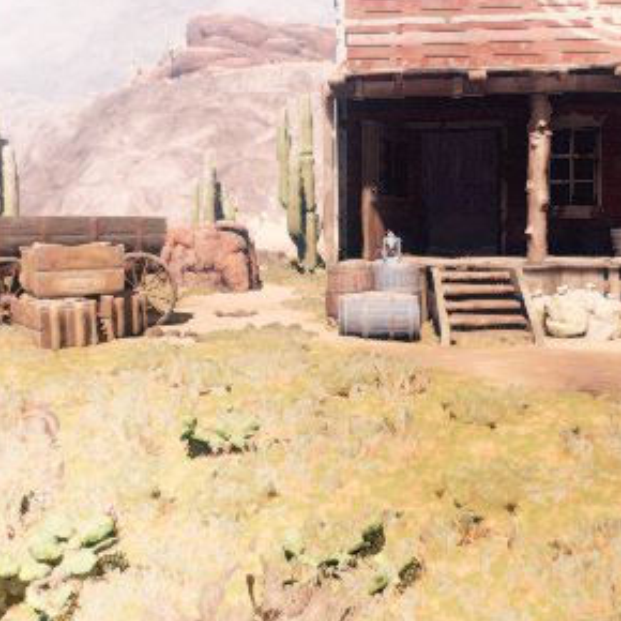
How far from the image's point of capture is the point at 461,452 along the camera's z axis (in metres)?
5.53

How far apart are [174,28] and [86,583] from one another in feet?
274

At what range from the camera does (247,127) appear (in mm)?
42994

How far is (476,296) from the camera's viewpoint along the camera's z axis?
10.2 meters

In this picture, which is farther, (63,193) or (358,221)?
(63,193)

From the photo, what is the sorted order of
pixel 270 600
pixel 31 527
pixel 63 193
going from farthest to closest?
pixel 63 193, pixel 31 527, pixel 270 600

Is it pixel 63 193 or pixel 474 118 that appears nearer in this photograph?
pixel 474 118

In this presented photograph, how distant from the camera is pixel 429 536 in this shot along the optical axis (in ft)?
15.3

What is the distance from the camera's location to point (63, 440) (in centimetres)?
612

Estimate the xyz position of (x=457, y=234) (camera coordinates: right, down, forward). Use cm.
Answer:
(426, -221, 1972)

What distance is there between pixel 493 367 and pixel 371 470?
7.95 ft

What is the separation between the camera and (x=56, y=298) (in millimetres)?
8463

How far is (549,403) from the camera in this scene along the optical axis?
6.20 m

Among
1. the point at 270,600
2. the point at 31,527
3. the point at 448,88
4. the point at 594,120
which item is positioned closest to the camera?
the point at 270,600

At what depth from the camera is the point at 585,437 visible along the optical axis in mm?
5546

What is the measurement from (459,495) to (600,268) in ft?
20.4

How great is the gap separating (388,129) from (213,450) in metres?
7.01

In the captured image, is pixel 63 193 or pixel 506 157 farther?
pixel 63 193

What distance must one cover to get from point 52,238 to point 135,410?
3.94 metres

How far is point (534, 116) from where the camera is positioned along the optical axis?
9.94 meters

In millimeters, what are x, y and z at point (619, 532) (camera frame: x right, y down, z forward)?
(1987, 1416, 4393)

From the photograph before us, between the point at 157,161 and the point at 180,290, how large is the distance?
3217cm

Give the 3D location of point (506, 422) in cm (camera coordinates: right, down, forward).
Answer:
(169, 96, 589)
